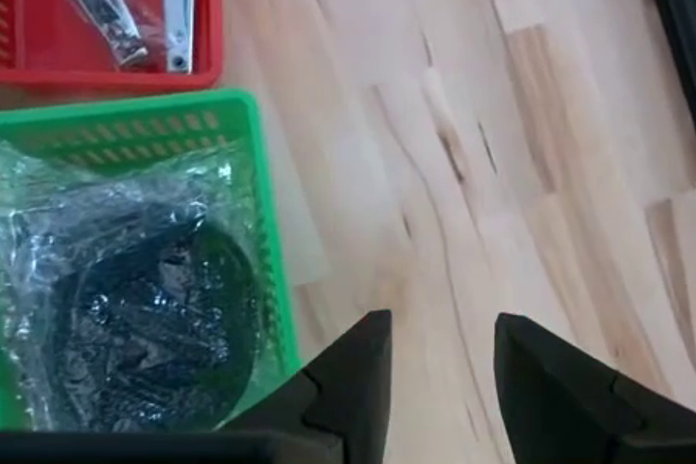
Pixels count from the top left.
1. Which side of the frame must the green basket seen at (x=113, y=137) be shifted toward so it is in line with the gripper?
right
2. Moving the gripper 0.067 m ahead, are its fingertips carried past the green basket seen at (x=113, y=137)?
no
3. Down or up — which way should the gripper shift in the frame to retreat from the green basket seen at (x=113, y=137)?
down
